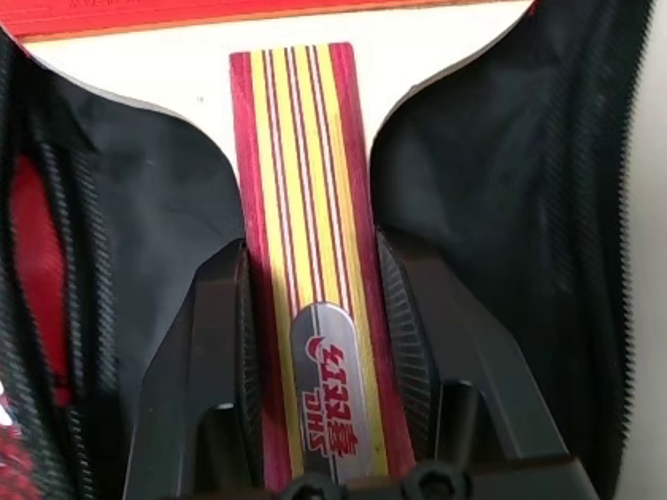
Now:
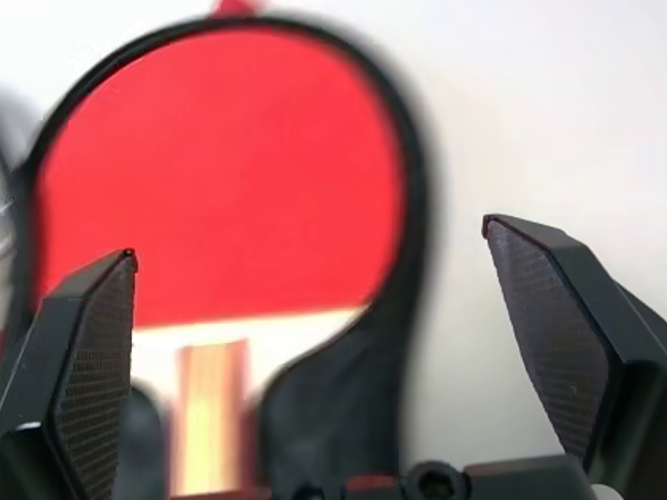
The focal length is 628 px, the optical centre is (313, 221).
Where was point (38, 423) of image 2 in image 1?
on the gripper
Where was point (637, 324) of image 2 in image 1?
on the gripper
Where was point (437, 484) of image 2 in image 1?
on the gripper
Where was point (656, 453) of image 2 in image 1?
on the gripper
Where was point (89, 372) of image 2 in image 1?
on the gripper
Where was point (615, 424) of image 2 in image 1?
on the gripper
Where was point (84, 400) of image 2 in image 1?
on the gripper
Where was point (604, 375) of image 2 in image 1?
on the gripper
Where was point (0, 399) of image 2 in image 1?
on the gripper
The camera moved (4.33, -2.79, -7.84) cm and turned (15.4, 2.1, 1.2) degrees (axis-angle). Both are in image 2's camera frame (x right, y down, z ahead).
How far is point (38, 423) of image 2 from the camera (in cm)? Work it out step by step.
In image 1: it moves with the camera, so can't triangulate
Depth ≈ 7.6 cm
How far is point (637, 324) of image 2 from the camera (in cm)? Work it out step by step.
In image 1: it moves with the camera, so can't triangulate
Depth ≈ 8.9 cm
